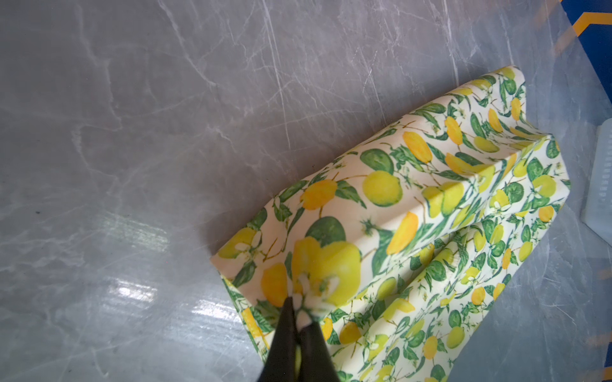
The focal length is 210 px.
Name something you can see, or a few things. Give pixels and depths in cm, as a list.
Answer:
- cloth (413, 215): 11.3 cm

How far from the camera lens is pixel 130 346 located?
133mm

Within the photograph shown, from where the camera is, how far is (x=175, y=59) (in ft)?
0.450

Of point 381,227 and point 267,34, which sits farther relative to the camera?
point 267,34

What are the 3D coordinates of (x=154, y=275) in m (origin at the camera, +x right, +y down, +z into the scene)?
(-0.092, 0.052, 0.137)

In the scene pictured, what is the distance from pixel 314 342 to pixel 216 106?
14.0 cm

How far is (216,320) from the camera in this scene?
151mm

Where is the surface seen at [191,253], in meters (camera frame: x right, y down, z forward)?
(-0.072, 0.042, 0.144)

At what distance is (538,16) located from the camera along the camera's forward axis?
31.0 cm

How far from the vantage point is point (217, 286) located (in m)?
0.151

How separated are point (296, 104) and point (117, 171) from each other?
126mm

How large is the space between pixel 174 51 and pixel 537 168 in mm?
351

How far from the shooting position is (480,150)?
16.9 cm

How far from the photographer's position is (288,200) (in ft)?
0.456

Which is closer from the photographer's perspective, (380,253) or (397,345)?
(380,253)

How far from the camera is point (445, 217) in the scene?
0.431 feet

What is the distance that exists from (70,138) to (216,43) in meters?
0.101

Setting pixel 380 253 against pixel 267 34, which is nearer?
pixel 380 253
